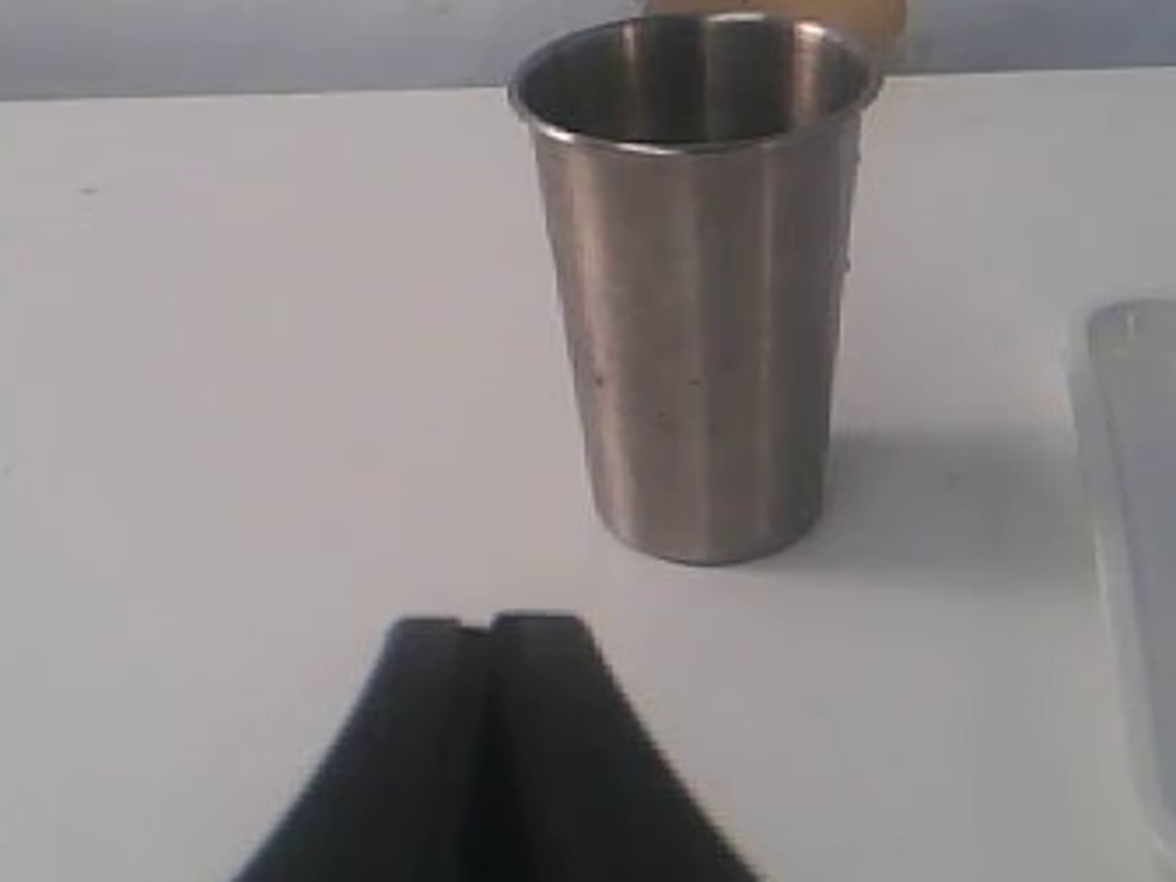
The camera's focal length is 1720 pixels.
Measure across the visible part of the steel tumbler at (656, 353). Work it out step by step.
Real size ≈ 13.4 cm
Opposite edges: (629, 544), (705, 14)
Apparent size = √((705 − 629)² + (544 − 14)²) = 535 px
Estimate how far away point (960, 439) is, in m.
0.470
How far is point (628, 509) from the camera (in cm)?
42.8
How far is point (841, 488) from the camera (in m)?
0.455
